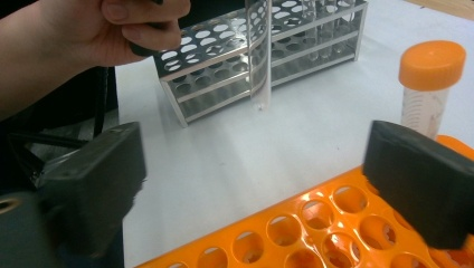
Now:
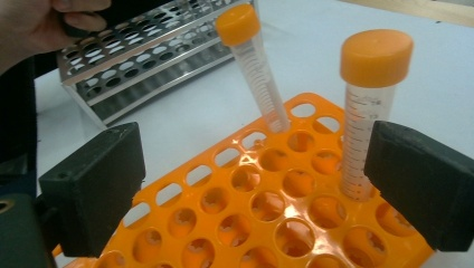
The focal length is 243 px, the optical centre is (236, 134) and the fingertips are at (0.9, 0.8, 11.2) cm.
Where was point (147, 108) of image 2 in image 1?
[229, 111]
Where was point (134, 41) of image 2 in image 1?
[230, 42]
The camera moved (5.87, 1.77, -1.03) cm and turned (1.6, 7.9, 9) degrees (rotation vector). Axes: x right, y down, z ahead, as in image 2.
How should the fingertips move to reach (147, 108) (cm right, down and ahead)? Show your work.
In image 1: (229, 111)
Lens distortion: small
Without the rotation = (229, 111) rotated by (-1.6, -7.9, -9) degrees = (192, 122)
Shift in x = 192 − 147 = 45 px
Pixels from centre = 192 − 236 = -44 px
Depth = (focal length × move right − pixels from centre × move ahead) ÷ shift = (243 × 5.87 − (-44) × (-1.03)) ÷ 45 = (1426.41 − 45.32) ÷ 45 = 1381.09 ÷ 45 = 30.7 cm
Right of the camera = (x − centre x) × depth ÷ focal length = (147 − 236) × 30.7 ÷ 243 = -11.2 cm
Down from the camera = (y − centre y) × depth ÷ focal length = (108 − 134) × 30.7 ÷ 243 = -3.3 cm
Offset = (right, down, depth) − fingertips = (-11.2, -3.3, 30.7) − (0.9, 0.8, 11.2) = (-12.1, -4.1, 19.5) cm
Would the fingertips close on that exact spot? no
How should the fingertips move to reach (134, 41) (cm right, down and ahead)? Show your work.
In image 1: (230, 42)
Lens distortion: small
Without the rotation = (230, 42) rotated by (-1.6, -7.9, -9) degrees = (183, 53)
Shift in x = 183 − 134 = 49 px
Pixels from centre = 183 − 236 = -53 px
Depth = (focal length × move right − pixels from centre × move ahead) ÷ shift = (243 × 5.87 − (-53) × (-1.03)) ÷ 49 = (1426.41 − 54.59) ÷ 49 = 1371.82 ÷ 49 = 28.0 cm
Right of the camera = (x − centre x) × depth ÷ focal length = (134 − 236) × 28.0 ÷ 243 = -11.8 cm
Down from the camera = (y − centre y) × depth ÷ focal length = (41 − 134) × 28.0 ÷ 243 = -10.7 cm
Offset = (right, down, depth) − fingertips = (-11.8, -10.7, 28.0) − (0.9, 0.8, 11.2) = (-12.7, -11.5, 16.8) cm
Would the fingertips close on that exact spot? no
